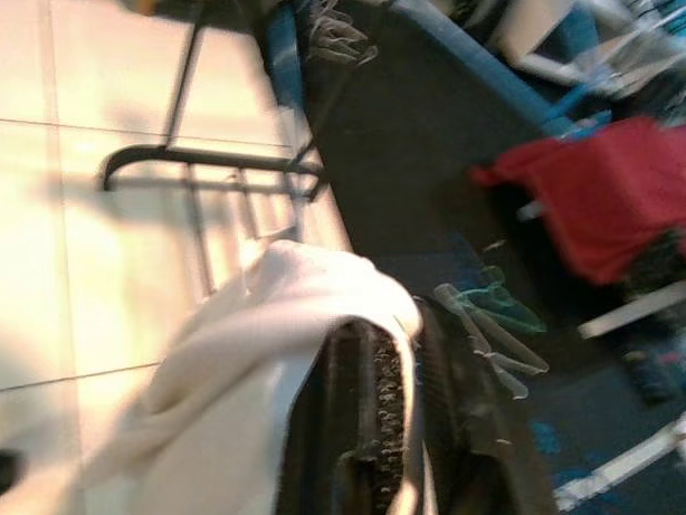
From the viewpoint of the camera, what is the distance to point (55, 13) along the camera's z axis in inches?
43.58

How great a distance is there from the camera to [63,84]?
1.030 meters

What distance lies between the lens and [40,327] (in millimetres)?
803

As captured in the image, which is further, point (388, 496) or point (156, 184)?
point (156, 184)

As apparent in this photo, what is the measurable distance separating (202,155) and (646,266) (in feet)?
3.443

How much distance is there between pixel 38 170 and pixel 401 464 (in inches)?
42.53

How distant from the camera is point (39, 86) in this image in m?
1.002

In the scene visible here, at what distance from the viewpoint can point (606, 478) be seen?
1.147 metres

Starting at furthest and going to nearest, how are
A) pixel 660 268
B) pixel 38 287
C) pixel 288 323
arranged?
pixel 660 268 → pixel 38 287 → pixel 288 323

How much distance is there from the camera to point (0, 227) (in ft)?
2.763

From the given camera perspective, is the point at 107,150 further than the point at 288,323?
Yes

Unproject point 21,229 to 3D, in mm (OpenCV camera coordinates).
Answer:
(-612, -53, 857)

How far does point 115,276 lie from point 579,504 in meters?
1.170

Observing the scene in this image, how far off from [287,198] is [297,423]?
3.618ft

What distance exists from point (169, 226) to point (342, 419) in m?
0.996

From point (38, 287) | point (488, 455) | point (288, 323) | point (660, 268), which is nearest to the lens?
point (488, 455)

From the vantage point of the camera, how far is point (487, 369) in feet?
0.273

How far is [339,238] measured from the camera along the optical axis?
1.163m

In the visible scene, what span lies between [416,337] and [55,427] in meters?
0.871

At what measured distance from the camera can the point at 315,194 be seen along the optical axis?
1.149 m

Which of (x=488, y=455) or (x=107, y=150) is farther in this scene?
(x=107, y=150)

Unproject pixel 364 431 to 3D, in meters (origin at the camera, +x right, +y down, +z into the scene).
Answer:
(0.003, 0.026, 0.067)

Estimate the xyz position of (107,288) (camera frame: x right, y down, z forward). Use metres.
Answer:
(-0.458, 0.061, 0.876)
